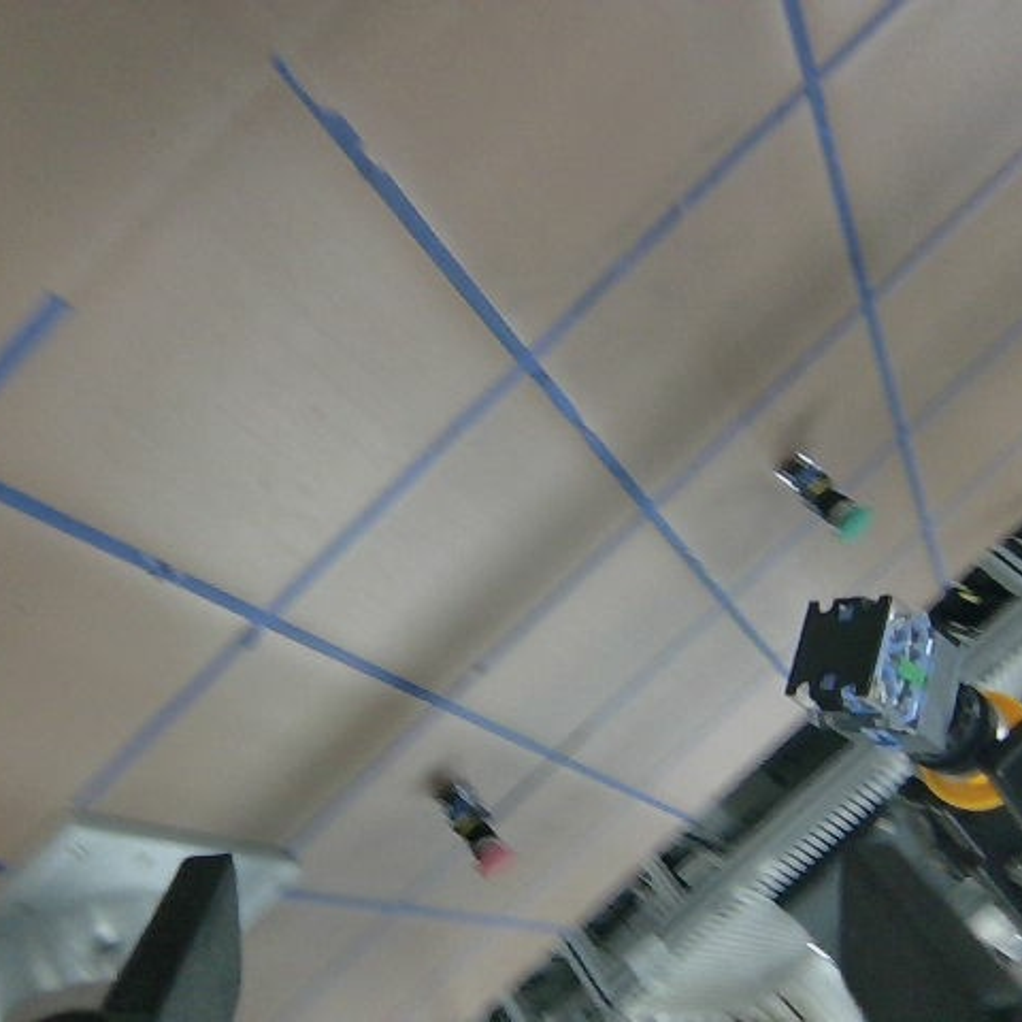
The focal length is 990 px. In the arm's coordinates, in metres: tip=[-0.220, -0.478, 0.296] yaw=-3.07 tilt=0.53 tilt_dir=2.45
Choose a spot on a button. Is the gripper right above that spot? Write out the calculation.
Button: at (959, 761)
Where the gripper would land: (193, 345)
Error right in the picture: about 0.305 m
Error up in the picture: about -0.199 m
Picture right, in the arm's axes = (cos(yaw), sin(yaw)) = (cos(-3.07), sin(-3.07)) = (-0.997, -0.072)
Picture up, in the arm's axes = (-sin(yaw), cos(yaw)) = (0.072, -0.997)
Move = error right * picture right + error up * picture up = 0.305 * (-0.997, -0.072) + (-0.199) * (0.072, -0.997) = (-0.318, 0.176) m
Target = tip + move = (-0.220, -0.478) + (-0.318, 0.176) = (-0.538, -0.302) m
Distance to move = sqrt((-0.318)^2 + 0.176^2) = 0.363 m
Lined up (within 0.02 m)? 0.363 >= 0.02, so no
